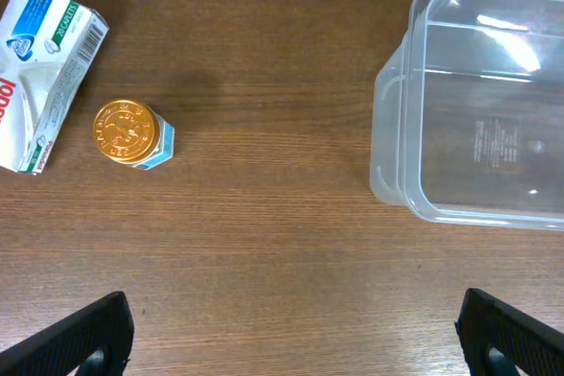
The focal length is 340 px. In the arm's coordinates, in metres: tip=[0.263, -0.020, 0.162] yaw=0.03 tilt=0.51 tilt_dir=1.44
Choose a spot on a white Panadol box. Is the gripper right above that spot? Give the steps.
White Panadol box: pixel (50, 31)
Spot straight below the gripper: (277, 242)
Offset right in the picture ≈ -0.157 m
Offset up in the picture ≈ 0.144 m
Picture right, in the arm's axes = (cos(yaw), sin(yaw)) = (cos(0.03), sin(0.03)) = (1.000, 0.030)
Picture up, in the arm's axes = (-sin(yaw), cos(yaw)) = (-0.030, 1.000)
Move = offset right × picture right + offset up × picture up = -0.157 × (1.000, 0.030) + 0.144 × (-0.030, 1.000) = (-0.161, 0.139) m
New position = tip + move = (0.263, -0.020) + (-0.161, 0.139) = (0.102, 0.119) m
Distance to move = √((-0.161)² + 0.139²) = 0.213 m
Lined up (within 0.02 m)? 0.213 ≥ 0.02, so no
